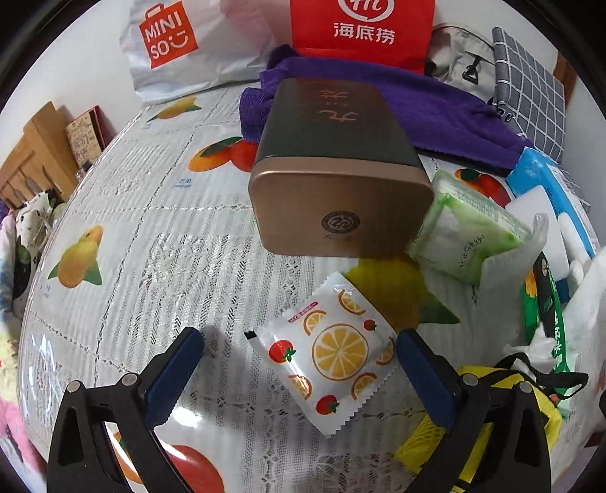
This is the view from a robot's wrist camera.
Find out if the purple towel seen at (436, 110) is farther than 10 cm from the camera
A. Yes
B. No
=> A.
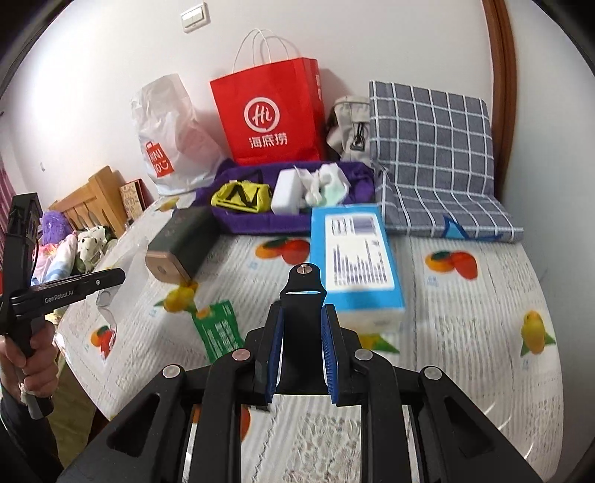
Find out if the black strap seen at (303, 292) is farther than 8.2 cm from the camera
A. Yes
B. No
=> A.
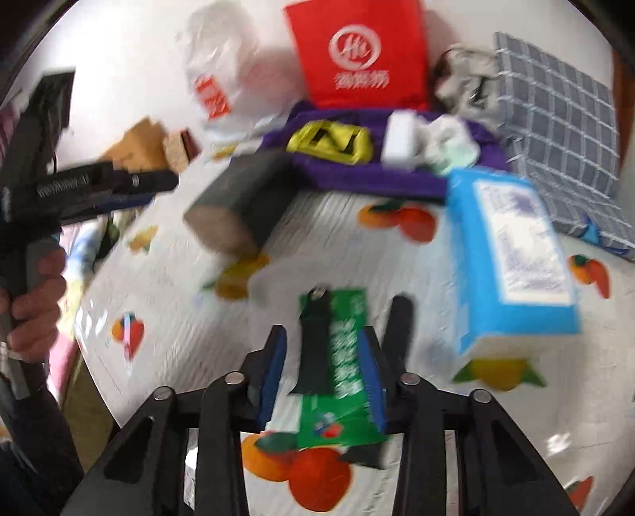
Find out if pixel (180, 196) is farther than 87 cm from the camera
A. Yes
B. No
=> B.
